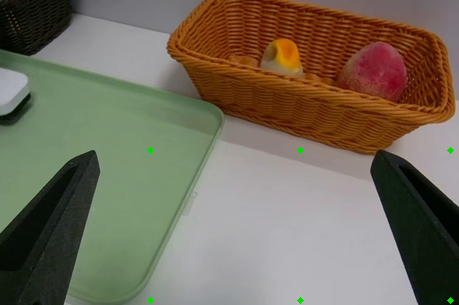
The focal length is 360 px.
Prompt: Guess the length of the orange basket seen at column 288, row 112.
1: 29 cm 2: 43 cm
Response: 1

